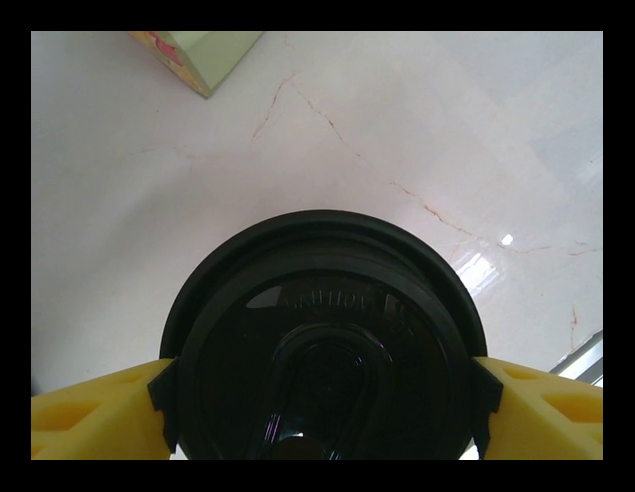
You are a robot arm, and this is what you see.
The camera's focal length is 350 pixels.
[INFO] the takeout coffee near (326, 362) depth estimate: 8.5 cm
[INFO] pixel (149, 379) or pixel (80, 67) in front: pixel (149, 379)
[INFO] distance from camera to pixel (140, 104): 19.6 cm
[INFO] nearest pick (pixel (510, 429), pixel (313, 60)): pixel (510, 429)
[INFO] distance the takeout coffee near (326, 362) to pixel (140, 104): 18.5 cm
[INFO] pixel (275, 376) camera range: 8.4 cm
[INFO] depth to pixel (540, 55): 19.4 cm
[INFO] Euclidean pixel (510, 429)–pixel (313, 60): 19.1 cm
